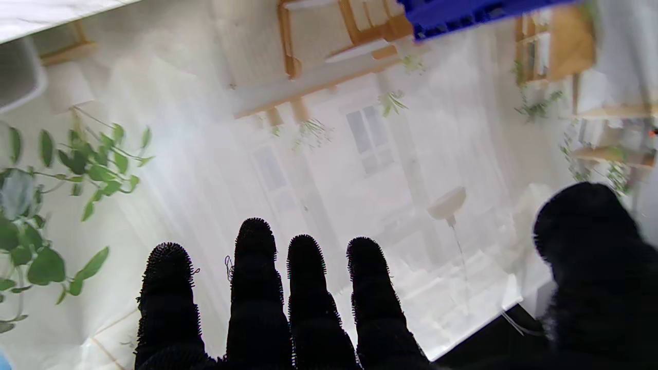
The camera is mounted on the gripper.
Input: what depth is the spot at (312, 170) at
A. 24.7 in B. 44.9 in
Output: A
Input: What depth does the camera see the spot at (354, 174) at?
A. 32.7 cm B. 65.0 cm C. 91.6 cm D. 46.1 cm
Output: B
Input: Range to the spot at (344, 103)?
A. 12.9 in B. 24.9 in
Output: B
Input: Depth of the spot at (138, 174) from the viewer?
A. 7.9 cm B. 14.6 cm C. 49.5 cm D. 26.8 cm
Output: C
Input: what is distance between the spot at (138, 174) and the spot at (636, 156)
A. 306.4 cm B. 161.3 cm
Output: B
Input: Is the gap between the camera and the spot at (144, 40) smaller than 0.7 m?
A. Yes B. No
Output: A
